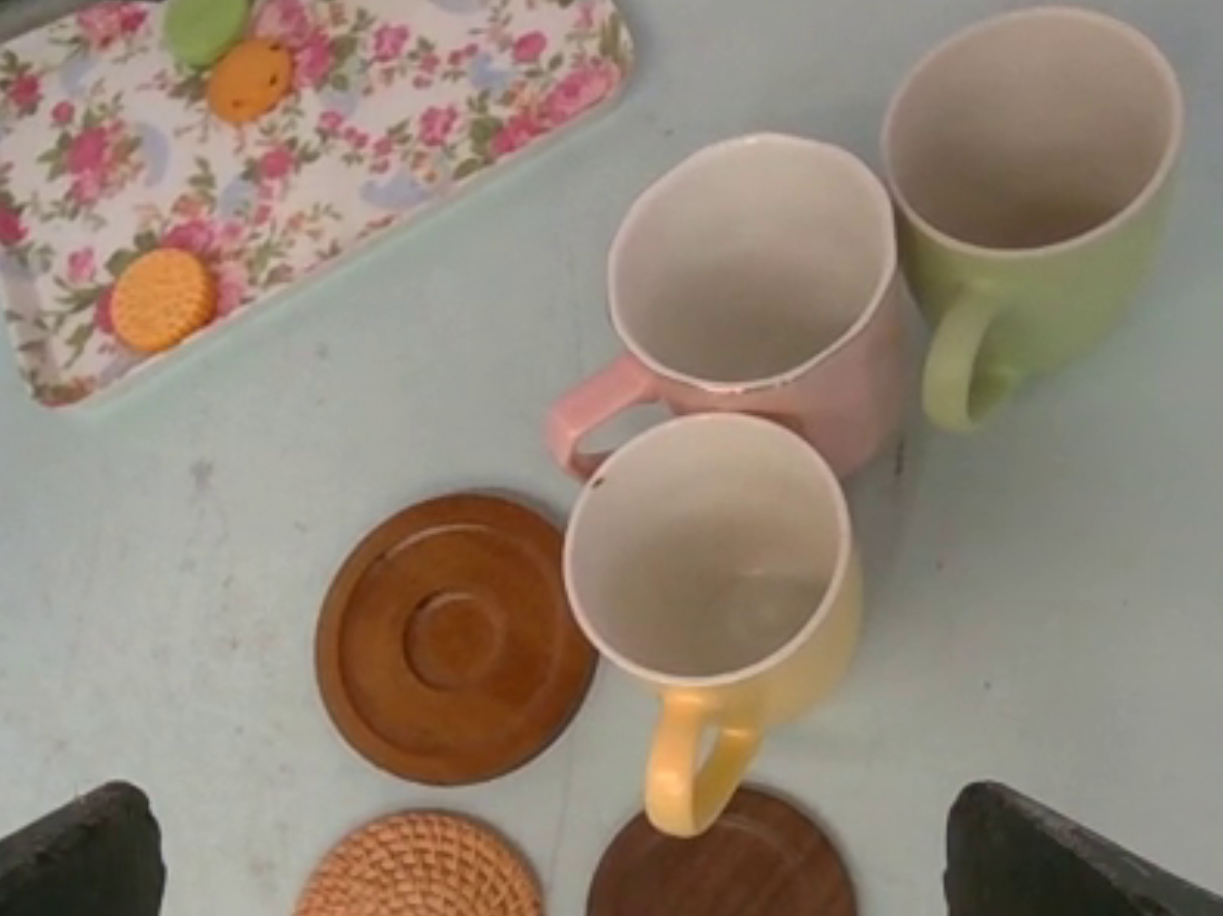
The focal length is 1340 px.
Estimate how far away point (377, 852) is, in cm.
48.3
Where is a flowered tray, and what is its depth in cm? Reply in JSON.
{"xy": [460, 45], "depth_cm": 57.2}
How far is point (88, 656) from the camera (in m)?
0.55
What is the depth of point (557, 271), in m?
0.53
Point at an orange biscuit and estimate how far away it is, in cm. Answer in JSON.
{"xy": [169, 290], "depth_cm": 57.5}
